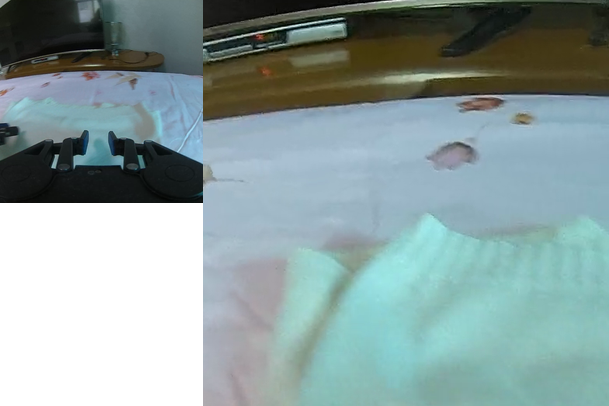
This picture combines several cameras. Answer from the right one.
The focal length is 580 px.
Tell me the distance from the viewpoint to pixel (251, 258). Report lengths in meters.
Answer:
0.315 meters
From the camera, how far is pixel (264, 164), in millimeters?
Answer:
406 millimeters
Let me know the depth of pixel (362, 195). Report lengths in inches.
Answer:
13.9 inches
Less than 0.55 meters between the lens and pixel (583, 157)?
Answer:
yes
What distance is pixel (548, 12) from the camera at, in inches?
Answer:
37.8 inches
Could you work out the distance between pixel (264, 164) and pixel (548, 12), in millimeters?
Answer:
716 millimeters
